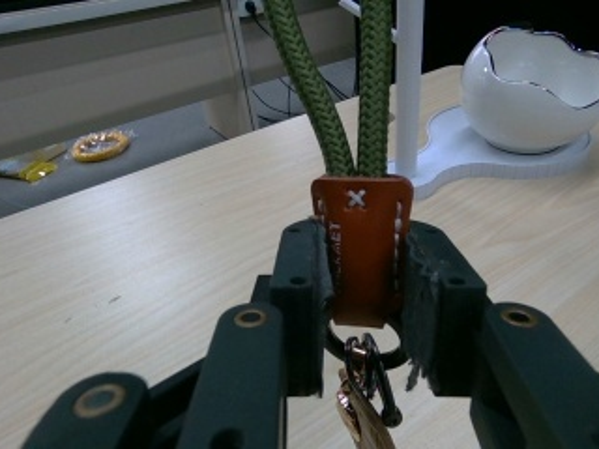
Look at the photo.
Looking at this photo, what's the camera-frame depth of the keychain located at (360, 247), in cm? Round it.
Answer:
10cm.
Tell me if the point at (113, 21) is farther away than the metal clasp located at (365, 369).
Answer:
Yes.
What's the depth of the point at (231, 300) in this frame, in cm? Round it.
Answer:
30cm.
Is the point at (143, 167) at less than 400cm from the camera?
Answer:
Yes.
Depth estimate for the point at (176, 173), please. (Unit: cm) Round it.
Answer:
47cm.
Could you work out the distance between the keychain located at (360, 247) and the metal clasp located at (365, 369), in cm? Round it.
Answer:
3cm.
